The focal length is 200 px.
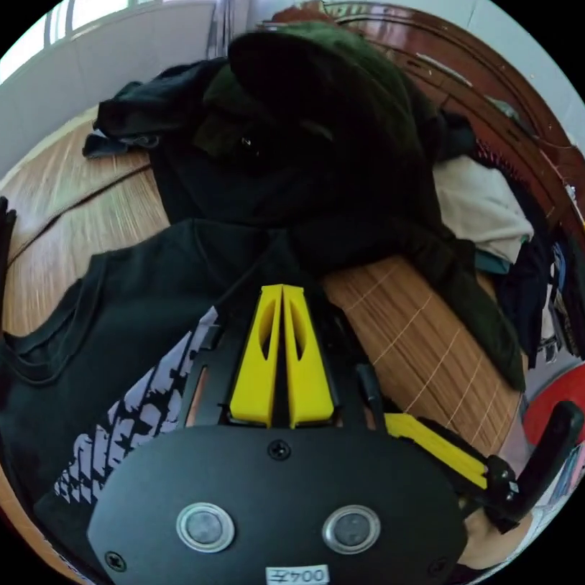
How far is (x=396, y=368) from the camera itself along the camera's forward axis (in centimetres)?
21.4

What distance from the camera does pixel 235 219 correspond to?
8.43 inches

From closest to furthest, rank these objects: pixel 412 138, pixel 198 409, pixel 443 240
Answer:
pixel 198 409
pixel 412 138
pixel 443 240

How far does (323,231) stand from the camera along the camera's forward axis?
8.61 inches

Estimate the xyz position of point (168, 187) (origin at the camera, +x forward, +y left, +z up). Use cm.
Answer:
(23.8, 17.8, 15.5)

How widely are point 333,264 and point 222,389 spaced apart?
0.187 m

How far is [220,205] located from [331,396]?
234mm

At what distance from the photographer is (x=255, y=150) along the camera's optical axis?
0.734 ft

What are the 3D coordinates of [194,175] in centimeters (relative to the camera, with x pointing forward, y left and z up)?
(24.2, 13.8, 16.8)

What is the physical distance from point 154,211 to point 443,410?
1.566ft

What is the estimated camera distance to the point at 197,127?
0.245 m

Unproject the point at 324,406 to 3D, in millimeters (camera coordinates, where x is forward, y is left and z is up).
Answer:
(64, -12, -39)

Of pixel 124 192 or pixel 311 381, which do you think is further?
pixel 124 192

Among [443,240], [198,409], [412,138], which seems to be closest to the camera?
[198,409]

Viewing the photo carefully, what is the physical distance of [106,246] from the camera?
0.195m

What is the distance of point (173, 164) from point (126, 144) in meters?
0.159

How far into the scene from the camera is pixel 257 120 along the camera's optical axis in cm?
22.1

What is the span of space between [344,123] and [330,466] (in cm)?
32.1

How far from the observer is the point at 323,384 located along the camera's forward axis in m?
0.071

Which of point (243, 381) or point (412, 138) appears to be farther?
point (412, 138)

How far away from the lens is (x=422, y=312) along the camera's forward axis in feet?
0.828

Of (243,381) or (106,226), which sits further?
(106,226)

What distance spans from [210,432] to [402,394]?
0.763 feet
